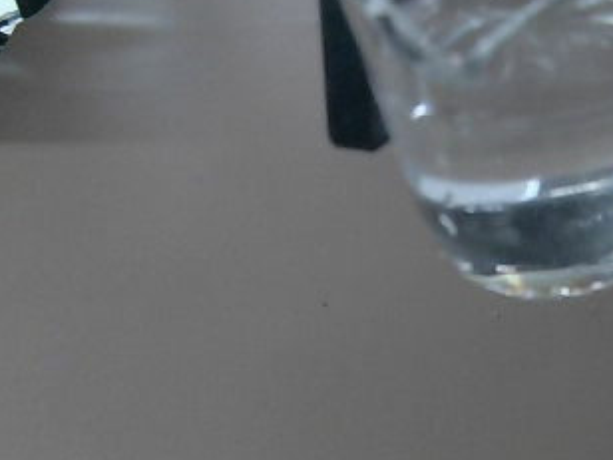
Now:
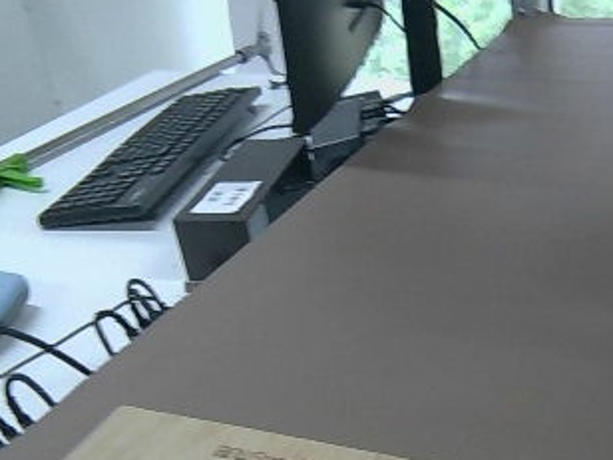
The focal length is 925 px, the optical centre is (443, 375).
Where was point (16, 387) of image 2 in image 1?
out of view
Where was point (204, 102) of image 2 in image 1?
out of view
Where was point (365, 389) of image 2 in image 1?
out of view
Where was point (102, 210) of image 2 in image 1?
out of view
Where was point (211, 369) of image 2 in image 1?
out of view
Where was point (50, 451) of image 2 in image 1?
out of view
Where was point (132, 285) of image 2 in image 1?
out of view
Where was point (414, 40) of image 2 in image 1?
out of view
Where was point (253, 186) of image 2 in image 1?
out of view
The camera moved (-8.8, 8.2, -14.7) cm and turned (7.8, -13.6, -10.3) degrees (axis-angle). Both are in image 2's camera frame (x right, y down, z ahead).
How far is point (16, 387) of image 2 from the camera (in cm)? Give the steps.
Same point in image 1: out of view, so can't triangulate
Depth ~ 77.2 cm
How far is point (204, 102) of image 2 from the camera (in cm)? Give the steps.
Same point in image 1: out of view, so can't triangulate
Depth ~ 139.1 cm
